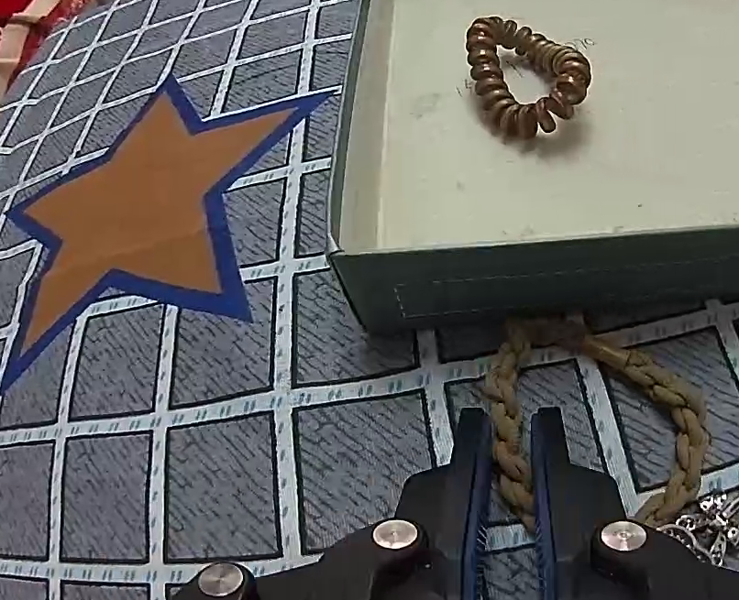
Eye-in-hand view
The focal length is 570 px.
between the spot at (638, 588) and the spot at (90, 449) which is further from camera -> the spot at (90, 449)
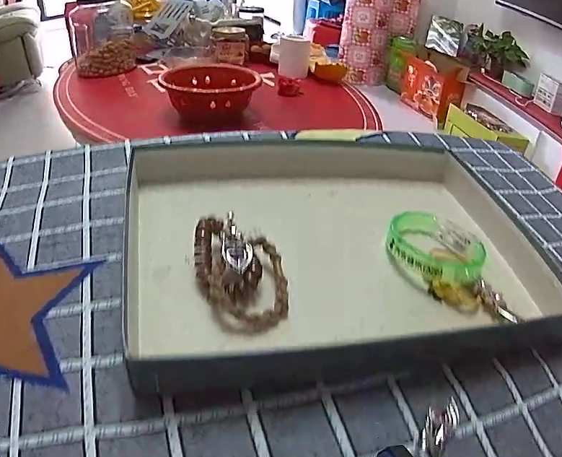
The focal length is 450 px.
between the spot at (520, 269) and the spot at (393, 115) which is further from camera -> the spot at (393, 115)
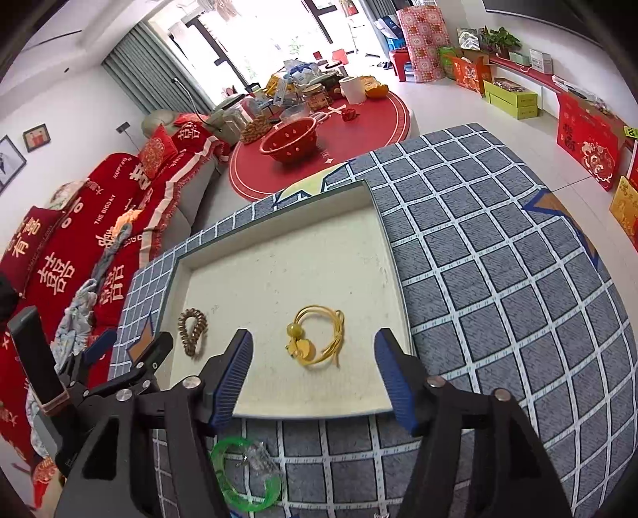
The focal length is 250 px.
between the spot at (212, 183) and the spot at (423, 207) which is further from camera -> the spot at (212, 183)
